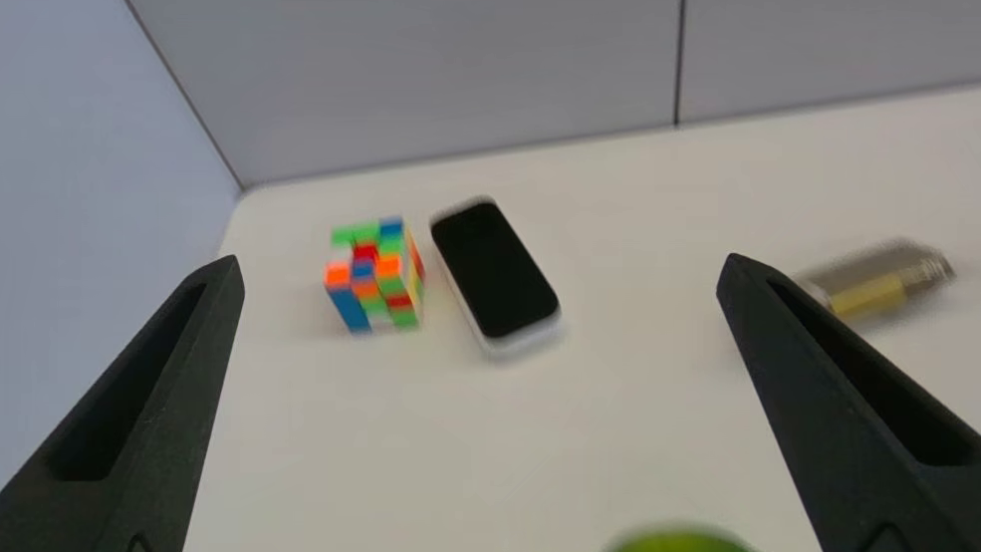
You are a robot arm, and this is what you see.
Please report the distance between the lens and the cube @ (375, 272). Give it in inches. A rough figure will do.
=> 17 inches from the camera.
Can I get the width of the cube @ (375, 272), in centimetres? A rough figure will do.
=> The cube @ (375, 272): about 8 centimetres.
